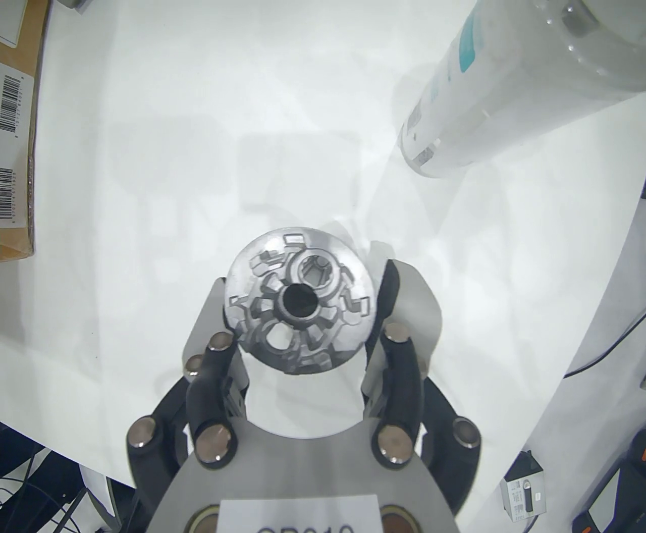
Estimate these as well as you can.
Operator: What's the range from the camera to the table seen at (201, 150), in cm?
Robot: 13.2 cm
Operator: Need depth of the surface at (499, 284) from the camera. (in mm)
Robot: 130 mm
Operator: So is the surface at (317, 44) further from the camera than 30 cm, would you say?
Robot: nope
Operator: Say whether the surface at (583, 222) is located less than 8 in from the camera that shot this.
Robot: yep
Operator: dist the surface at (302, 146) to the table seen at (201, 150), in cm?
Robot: 5.7 cm
